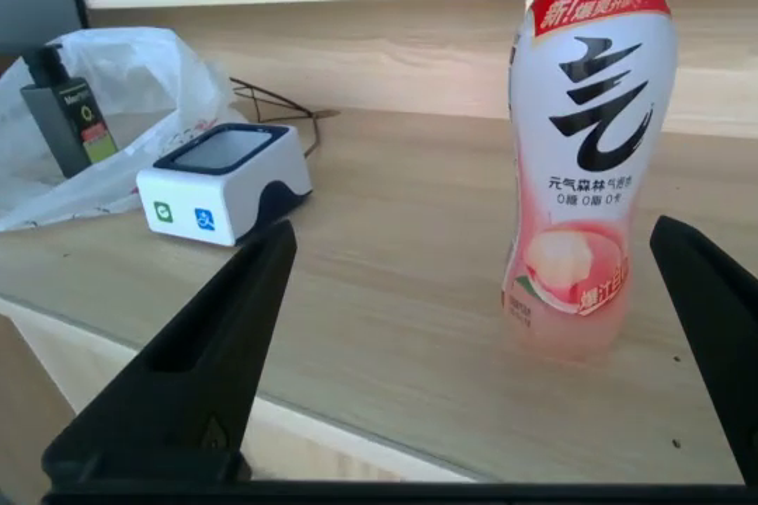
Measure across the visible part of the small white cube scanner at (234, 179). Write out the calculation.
Actual span ≈ 14.2 cm
Edges: (152, 229), (298, 142)
Apparent span = sqrt((298 - 152)^2 + (229 - 142)^2) = 170 px
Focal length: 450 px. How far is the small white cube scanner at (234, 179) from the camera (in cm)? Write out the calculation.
Depth = focal length * actual span / apparent span = 450 * 14.2 / 170 = 37.6 cm
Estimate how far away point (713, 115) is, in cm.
49.6
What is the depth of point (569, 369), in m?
0.237
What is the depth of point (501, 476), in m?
0.191
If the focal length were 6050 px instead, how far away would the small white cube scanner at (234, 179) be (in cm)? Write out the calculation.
Depth = focal length * actual span / apparent span = 6050 * 14.2 / 170 = 505.4 cm
